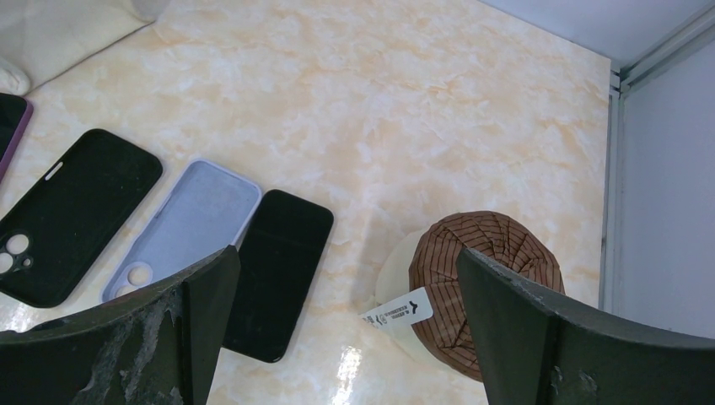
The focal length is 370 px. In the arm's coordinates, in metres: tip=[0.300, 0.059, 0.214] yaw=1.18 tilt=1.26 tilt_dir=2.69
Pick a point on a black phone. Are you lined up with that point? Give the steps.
Black phone: pixel (282, 248)
Going straight down, the gripper lands at: (307, 308)
Error right in the picture ≈ -0.027 m
Error up in the picture ≈ 0.052 m
Picture right, in the arm's axes = (cos(yaw), sin(yaw)) = (cos(1.18), sin(1.18)) = (0.381, 0.925)
Picture up, in the arm's axes = (-sin(yaw), cos(yaw)) = (-0.925, 0.381)
Move = error right × picture right + error up × picture up = -0.027 × (0.381, 0.925) + 0.052 × (-0.925, 0.381) = (-0.058, -0.005) m
Goal = tip + move = (0.300, 0.059) + (-0.058, -0.005) = (0.242, 0.054) m
Length of the move = √((-0.058)² + (-0.005)²) = 0.058 m
Lined up (within 0.02 m)? 0.058 ≥ 0.02, so no
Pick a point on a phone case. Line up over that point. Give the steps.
Phone case: pixel (80, 202)
Going straight down, the gripper lands at: (307, 308)
Error right in the picture ≈ -0.203 m
Error up in the picture ≈ 0.083 m
Picture right, in the arm's axes = (cos(yaw), sin(yaw)) = (cos(1.18), sin(1.18)) = (0.381, 0.925)
Picture up, in the arm's axes = (-sin(yaw), cos(yaw)) = (-0.925, 0.381)
Move = error right × picture right + error up × picture up = -0.203 × (0.381, 0.925) + 0.083 × (-0.925, 0.381) = (-0.154, -0.156) m
Goal = tip + move = (0.300, 0.059) + (-0.154, -0.156) = (0.146, -0.097) m
Length of the move = √((-0.154)² + (-0.156)²) = 0.219 m
Lined up already (within 0.02 m)? 0.219 ≥ 0.02, so no
